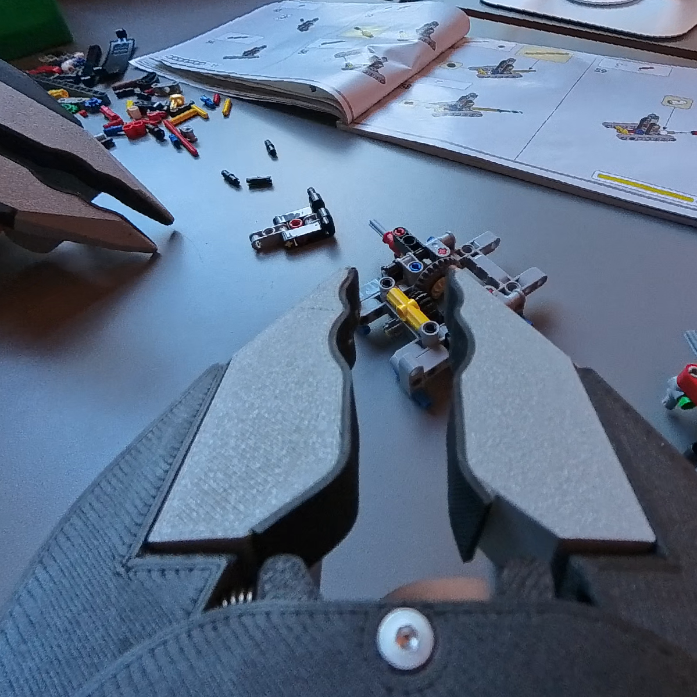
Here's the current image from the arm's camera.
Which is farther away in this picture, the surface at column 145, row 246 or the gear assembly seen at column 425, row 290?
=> That's the surface at column 145, row 246.
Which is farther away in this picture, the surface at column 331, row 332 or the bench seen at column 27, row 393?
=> That's the bench seen at column 27, row 393.
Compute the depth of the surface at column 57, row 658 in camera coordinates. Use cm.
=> Roughly 5.8 centimetres from the viewpoint.
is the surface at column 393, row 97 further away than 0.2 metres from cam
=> Yep
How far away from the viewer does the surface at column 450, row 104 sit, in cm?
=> I'd estimate 33.8 centimetres.
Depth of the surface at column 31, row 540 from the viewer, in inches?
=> 7.6 inches from the camera.
